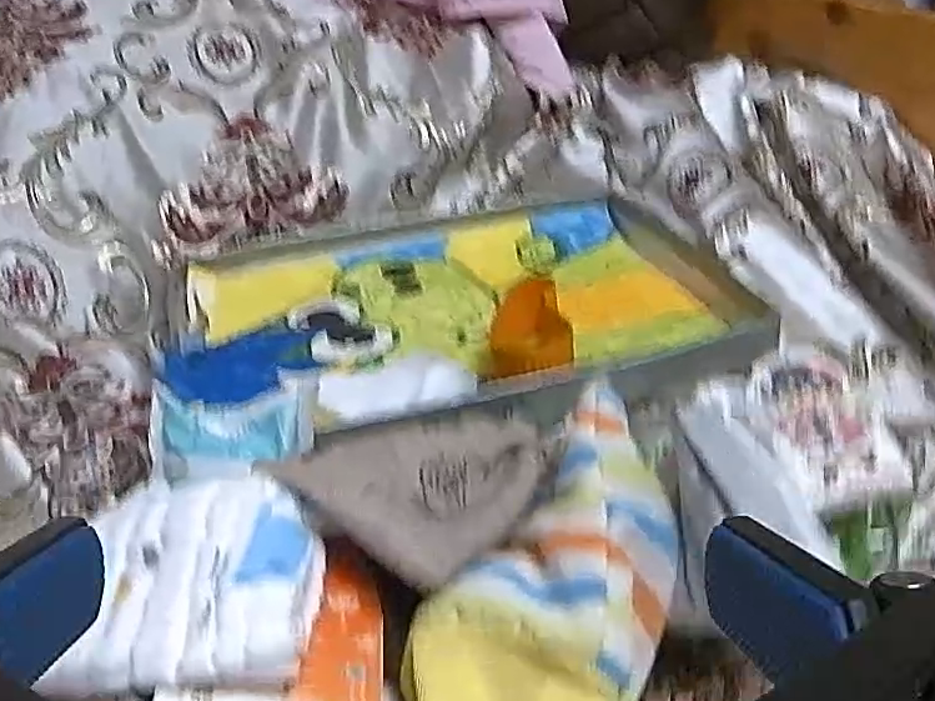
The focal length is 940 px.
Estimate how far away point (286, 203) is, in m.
0.734
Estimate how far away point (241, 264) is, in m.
0.691
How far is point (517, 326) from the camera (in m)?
0.540
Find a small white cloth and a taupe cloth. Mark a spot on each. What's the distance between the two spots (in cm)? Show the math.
Small white cloth: at (209, 570), depth ≈ 31.1 cm
Taupe cloth: at (425, 496), depth ≈ 36.8 cm
Gap across the image ≈ 7.7 cm
Depth gap = 36.8 - 31.1 = 5.7 cm
Total distance = sqrt(gap across the image^2 + depth gap^2) = sqrt(7.7^2 + 5.7^2) = 9.6 cm
